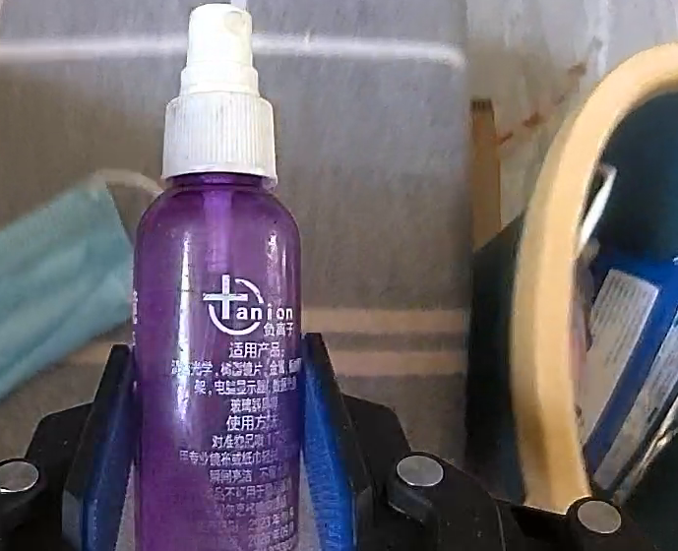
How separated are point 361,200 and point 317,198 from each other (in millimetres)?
17

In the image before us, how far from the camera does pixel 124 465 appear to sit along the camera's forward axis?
9.3cm

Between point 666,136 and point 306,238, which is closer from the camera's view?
point 306,238

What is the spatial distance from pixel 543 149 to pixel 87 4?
0.408 metres

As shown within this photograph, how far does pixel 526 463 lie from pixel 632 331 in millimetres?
191

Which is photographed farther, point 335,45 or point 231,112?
point 335,45

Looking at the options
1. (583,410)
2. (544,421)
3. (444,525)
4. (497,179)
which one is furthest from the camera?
(497,179)

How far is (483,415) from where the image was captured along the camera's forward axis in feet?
0.704

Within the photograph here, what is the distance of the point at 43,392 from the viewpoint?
7.64 inches

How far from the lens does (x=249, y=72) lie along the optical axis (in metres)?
0.112

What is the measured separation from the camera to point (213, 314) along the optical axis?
10.0 cm

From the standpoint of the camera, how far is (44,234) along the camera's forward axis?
207 millimetres

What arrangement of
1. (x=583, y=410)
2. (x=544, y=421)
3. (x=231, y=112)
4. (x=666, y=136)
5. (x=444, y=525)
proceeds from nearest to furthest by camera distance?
(x=444, y=525) → (x=231, y=112) → (x=544, y=421) → (x=666, y=136) → (x=583, y=410)

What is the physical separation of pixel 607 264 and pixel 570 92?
0.827ft

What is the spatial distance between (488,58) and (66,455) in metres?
0.533

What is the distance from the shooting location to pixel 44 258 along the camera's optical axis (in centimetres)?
20.1

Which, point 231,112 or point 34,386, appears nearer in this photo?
point 231,112

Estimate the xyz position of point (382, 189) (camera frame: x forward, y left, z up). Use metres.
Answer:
(0.228, -0.017, 0.032)

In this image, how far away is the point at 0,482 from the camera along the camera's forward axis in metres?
0.070

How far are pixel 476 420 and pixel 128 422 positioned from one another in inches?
5.83

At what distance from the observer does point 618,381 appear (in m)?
0.323

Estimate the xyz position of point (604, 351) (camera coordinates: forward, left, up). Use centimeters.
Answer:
(32.7, -15.6, -4.6)

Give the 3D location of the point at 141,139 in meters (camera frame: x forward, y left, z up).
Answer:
(0.220, 0.075, 0.052)
